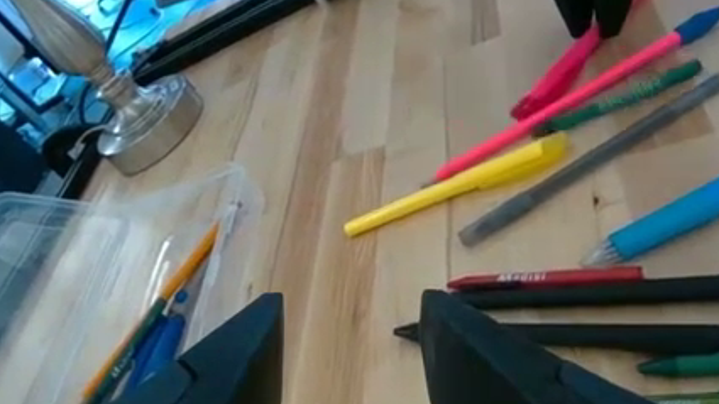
- In this picture, how far from the camera is the spot at (449,14)? Give it in inches. Roughly is fine.
= 19
- In this picture, how far from the camera is the spot at (214,68)? Give it in inches. Roughly is fine.
= 26
- In this picture, how far from the camera is the spot at (10,254)? Give it in inches. Roughly is fine.
= 17
- In this picture, how far from the camera is the spot at (520,320)? Give it in inches. Roughly is fine.
= 10
- In this picture, how far from the camera is the spot at (337,58)? Give it in inches. Roughly is fine.
= 21
- In this picture, how far from the camera is the spot at (290,16)? Give it in inches. Roughly is fine.
= 26
